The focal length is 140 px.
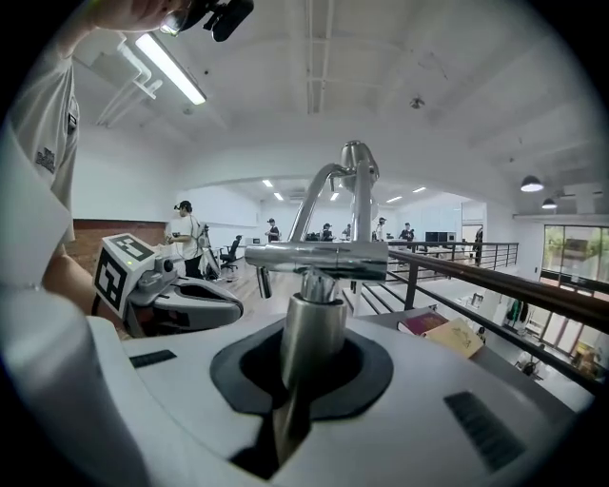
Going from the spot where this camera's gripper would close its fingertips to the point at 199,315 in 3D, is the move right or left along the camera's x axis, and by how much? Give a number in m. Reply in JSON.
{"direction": "left", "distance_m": 0.114}

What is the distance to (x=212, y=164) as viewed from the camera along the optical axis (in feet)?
7.71

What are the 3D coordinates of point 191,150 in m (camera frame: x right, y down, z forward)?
(-2.499, -1.984, 2.321)

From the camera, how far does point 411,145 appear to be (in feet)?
7.07

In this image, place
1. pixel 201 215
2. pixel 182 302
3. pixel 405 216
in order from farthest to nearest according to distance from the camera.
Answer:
pixel 405 216 → pixel 201 215 → pixel 182 302

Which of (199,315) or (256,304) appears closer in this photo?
(199,315)

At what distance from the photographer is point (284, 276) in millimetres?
3858

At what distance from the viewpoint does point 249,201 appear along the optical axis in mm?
4868

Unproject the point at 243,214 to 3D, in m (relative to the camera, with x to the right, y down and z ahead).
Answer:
(-2.234, -0.960, 4.782)

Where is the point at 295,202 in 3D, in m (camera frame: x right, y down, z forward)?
(-0.372, -1.336, 4.737)

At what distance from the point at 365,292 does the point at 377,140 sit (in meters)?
2.73

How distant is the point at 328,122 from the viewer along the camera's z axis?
2.19 meters

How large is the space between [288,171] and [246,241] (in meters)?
3.16

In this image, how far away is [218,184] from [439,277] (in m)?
5.83

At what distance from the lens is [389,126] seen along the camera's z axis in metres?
2.11

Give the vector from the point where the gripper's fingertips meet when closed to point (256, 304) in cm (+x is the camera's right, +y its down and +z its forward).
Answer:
(-83.6, 101.3, 213.1)

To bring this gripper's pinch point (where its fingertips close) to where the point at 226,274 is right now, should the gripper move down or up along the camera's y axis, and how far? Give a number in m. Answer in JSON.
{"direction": "down", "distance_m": 0.893}

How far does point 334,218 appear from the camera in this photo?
4472 millimetres

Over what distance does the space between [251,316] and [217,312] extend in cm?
211.7

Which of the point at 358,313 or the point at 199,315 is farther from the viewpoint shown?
the point at 358,313

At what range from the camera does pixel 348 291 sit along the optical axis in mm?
2604

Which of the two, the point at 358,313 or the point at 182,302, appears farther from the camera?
the point at 358,313

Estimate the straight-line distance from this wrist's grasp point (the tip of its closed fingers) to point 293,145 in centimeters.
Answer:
281.9

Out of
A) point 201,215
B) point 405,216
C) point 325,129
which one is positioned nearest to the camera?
point 325,129

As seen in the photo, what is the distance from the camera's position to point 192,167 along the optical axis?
236.3 cm

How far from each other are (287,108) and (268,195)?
112.03 inches

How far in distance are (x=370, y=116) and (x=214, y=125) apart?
309.4 centimetres
